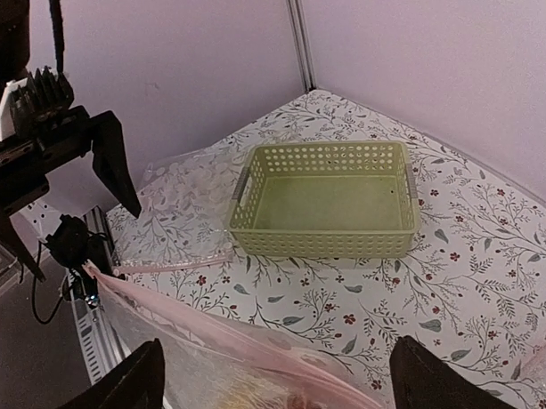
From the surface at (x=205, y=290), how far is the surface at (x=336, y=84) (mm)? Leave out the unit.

669

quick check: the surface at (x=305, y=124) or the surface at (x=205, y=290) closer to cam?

surface at (x=205, y=290)

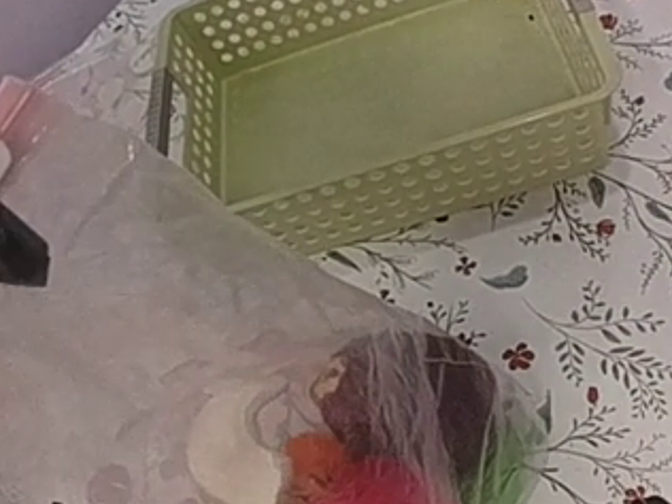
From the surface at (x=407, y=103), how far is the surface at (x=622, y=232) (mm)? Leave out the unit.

184

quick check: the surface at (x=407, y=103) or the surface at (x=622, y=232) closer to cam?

surface at (x=622, y=232)

